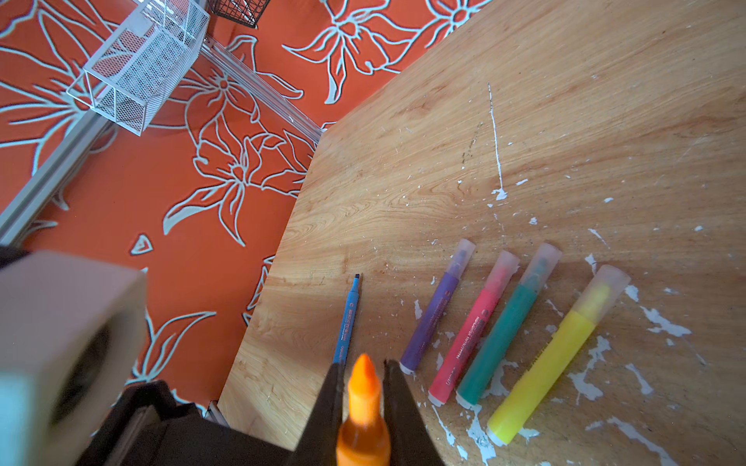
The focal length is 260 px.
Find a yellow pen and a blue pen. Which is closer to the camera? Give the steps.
Yellow pen: pixel (610, 282), depth ≈ 16.5 cm
Blue pen: pixel (345, 331), depth ≈ 33.4 cm
Comparison: 16.5 < 33.4
Closer to the camera: yellow pen
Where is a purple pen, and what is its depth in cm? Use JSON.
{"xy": [449, 282], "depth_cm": 25.3}
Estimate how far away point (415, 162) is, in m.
0.396
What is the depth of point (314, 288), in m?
0.460
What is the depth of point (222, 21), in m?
0.624
